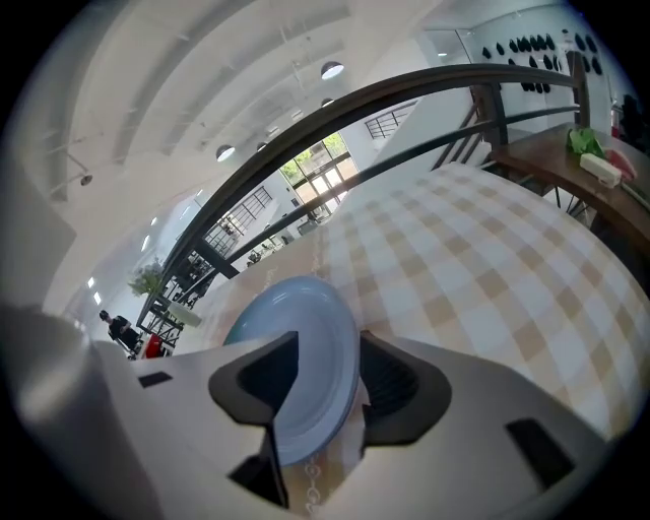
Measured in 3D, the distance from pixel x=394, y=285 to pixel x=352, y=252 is 11 cm.
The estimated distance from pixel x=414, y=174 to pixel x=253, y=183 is 212 cm.
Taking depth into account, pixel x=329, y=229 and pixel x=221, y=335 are 39 cm apart.
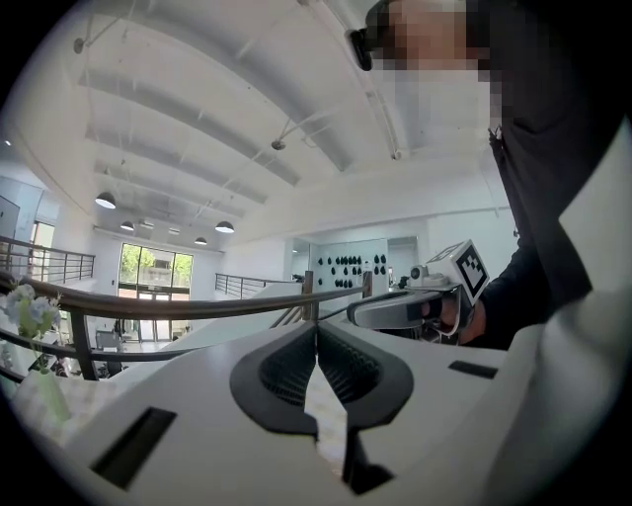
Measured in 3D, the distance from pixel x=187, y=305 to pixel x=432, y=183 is 335 cm.
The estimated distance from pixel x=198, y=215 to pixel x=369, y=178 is 628 cm.
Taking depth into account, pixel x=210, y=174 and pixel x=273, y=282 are 353 cm apart.
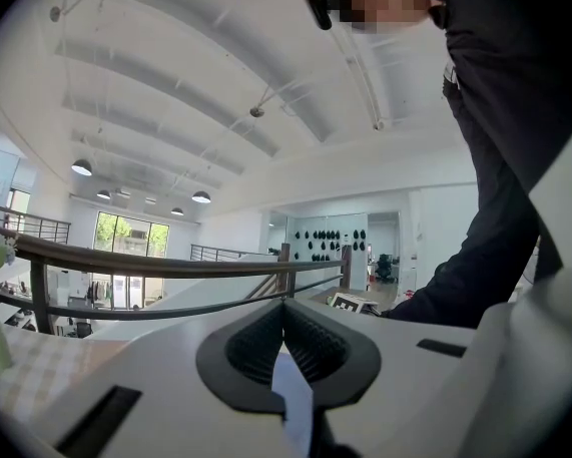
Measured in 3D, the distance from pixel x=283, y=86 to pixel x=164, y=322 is 345 cm.
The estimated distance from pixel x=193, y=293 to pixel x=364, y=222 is 436 cm.
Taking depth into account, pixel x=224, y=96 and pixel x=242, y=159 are 210 cm apart.
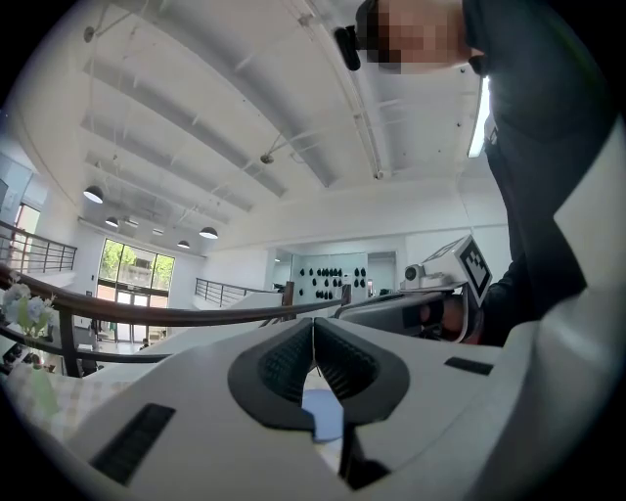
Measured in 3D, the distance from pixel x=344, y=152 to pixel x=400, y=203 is 145 cm.
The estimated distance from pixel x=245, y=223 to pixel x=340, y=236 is 350 cm.
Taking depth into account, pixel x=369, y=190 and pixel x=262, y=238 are 308 cm apart.
